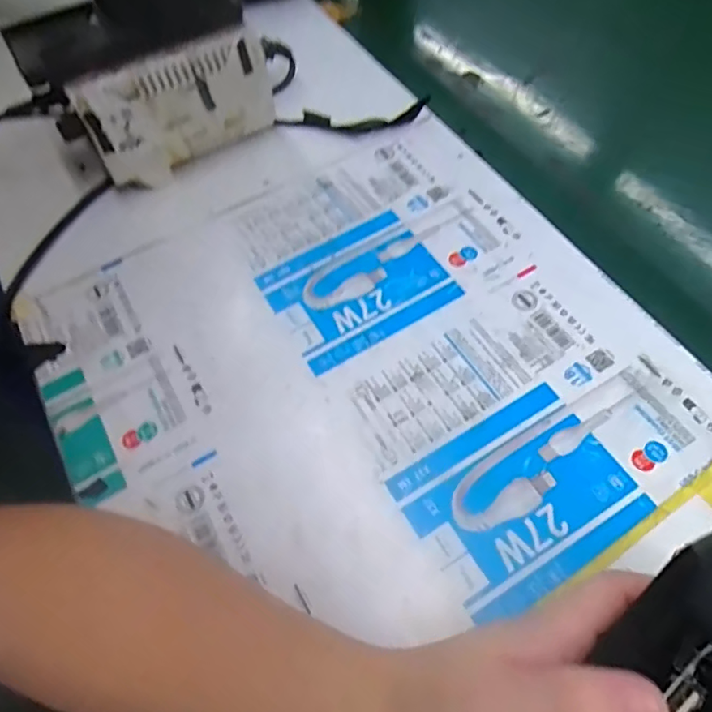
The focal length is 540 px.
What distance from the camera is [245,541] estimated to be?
1.006ft

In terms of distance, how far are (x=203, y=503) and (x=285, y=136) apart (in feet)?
1.041

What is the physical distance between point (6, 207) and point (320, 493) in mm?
392

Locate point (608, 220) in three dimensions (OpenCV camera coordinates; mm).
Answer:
(193, -103, 410)

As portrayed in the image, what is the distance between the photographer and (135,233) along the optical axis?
1.455ft

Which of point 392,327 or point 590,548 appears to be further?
point 392,327

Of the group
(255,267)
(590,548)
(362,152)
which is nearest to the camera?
(590,548)

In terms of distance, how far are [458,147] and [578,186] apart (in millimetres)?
102

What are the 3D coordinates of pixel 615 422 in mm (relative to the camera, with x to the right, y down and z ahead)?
(157, 40, 323)

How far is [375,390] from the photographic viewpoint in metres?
0.347

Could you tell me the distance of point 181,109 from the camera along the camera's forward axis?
40.7cm

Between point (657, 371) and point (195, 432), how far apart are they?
0.971 ft

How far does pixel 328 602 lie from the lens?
0.947 ft

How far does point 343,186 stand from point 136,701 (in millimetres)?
368

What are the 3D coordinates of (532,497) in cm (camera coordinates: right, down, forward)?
(10.0, 8.1, 30.5)

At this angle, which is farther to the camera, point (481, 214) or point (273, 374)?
point (481, 214)

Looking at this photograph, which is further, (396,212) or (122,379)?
(396,212)

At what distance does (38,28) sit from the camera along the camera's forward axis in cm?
37.3

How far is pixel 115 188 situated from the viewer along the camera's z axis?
1.488 feet

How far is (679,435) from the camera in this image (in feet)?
1.040

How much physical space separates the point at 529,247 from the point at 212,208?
255 mm

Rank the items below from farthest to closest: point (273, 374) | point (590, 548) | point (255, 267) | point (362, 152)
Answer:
point (362, 152) → point (255, 267) → point (273, 374) → point (590, 548)

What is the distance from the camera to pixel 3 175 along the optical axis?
0.476m
